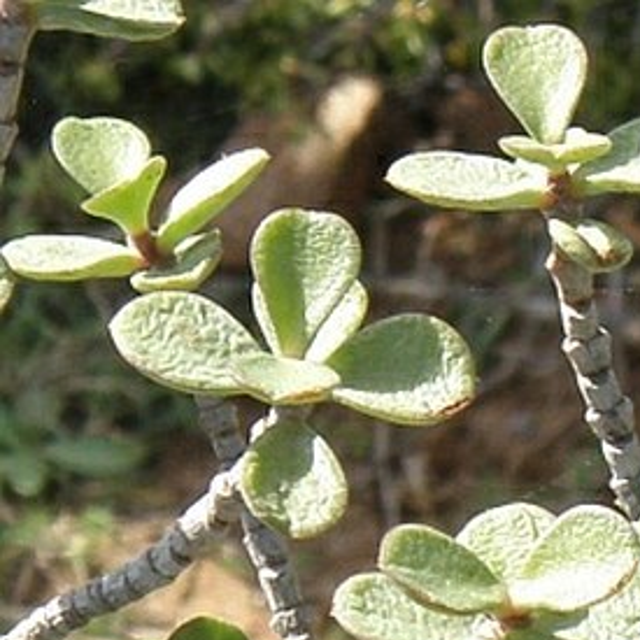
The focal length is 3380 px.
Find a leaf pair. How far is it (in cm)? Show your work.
Position in the image: (301, 359)
Edges: (133, 303), (454, 410)
Size in pixels = √((454 − 133)² + (410 − 303)²) = 338 px
True size ≈ 6.0 cm
Depth = focal length × true size / size in pixels = 3380 × 6.0 / 338 = 60.0 cm
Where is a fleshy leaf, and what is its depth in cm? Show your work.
Position in the image: (471, 180)
Edges: (387, 173), (548, 189)
Size in pixels = √((548 − 387)² + (189 − 173)²) = 162 px
True size ≈ 3.0 cm
Depth = focal length × true size / size in pixels = 3380 × 3.0 / 162 = 62.6 cm
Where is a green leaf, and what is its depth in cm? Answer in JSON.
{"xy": [410, 624], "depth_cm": 59.9}
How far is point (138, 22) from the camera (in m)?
0.636
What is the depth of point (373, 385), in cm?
59.7
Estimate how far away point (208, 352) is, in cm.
59.3
